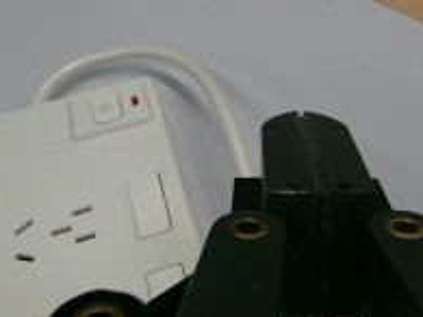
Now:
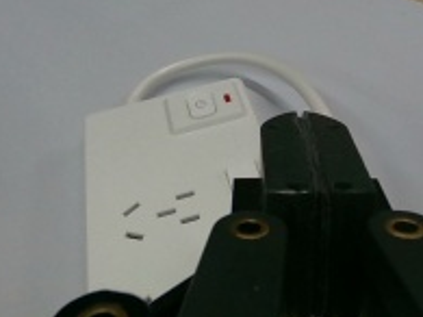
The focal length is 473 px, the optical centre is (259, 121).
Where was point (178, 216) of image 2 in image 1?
[73, 234]
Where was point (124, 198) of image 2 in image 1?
[17, 215]
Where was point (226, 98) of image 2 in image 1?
[134, 101]
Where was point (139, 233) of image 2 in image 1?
[31, 254]
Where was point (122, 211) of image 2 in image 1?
[14, 230]
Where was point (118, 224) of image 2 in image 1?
[8, 244]
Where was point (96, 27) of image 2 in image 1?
[7, 11]
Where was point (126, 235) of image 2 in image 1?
[17, 256]
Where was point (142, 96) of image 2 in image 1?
[47, 96]
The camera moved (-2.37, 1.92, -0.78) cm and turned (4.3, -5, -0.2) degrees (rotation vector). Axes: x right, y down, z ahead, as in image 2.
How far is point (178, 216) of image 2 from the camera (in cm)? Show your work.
Match in image 1: (73, 234)
Lens distortion: small
Without the rotation = (73, 234) rotated by (-4.3, 5, 0.2) degrees = (115, 268)
Shift in x = 115 - 178 = -63 px
Pixels from centre = 115 - 259 = -144 px
Depth = (focal length * move right - pixels from centre * move ahead) / shift = (473 * (-2.37) - (-144) * (-0.78)) / (-63) = (-1121.01 - 112.32) / (-63) = -1233.33 / (-63) = 19.6 cm
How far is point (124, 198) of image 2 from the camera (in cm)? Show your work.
Match in image 1: (17, 215)
Lens distortion: small
Without the rotation = (17, 215) rotated by (-4.3, 5, 0.2) degrees = (63, 247)
Shift in x = 63 - 124 = -61 px
Pixels from centre = 63 - 259 = -196 px
Depth = (focal length * move right - pixels from centre * move ahead) / shift = (473 * (-2.37) - (-196) * (-0.78)) / (-61) = (-1121.01 - 152.88) / (-61) = -1273.89 / (-61) = 20.9 cm
